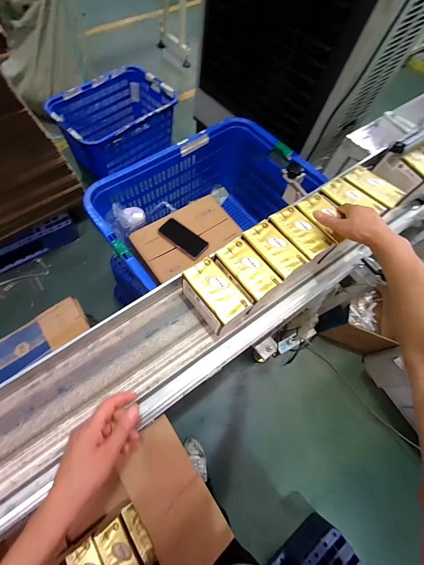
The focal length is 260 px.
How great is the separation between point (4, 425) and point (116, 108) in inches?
82.96

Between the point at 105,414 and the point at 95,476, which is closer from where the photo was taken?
the point at 95,476

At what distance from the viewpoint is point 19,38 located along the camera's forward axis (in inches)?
62.03

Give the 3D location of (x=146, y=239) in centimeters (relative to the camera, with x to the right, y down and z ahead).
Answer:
(-21.3, -14.4, 82.0)

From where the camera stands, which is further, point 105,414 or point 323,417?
point 323,417

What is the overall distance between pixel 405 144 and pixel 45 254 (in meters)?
1.610

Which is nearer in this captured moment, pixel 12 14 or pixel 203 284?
pixel 203 284

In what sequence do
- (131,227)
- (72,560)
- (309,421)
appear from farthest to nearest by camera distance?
(309,421) > (131,227) > (72,560)

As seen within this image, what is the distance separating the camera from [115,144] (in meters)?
1.456

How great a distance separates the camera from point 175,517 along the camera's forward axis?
1.520 feet

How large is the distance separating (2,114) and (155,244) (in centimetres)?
81.5

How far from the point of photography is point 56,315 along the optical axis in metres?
0.809

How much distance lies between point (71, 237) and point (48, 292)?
0.337 m

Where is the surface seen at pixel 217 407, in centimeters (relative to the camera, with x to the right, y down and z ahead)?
(1.8, 57.1, 124.3)

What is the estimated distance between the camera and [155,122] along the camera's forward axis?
1598mm

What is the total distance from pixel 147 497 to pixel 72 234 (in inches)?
54.59

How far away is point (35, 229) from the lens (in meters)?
1.319

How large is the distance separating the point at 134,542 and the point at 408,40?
60.53 inches

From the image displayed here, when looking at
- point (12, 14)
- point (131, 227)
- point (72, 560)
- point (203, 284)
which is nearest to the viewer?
point (203, 284)

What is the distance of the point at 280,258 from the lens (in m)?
0.492

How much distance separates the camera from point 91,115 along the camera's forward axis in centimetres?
171.3

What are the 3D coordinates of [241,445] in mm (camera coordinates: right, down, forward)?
(124, 718, 1208)

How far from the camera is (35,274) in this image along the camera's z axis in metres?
1.382
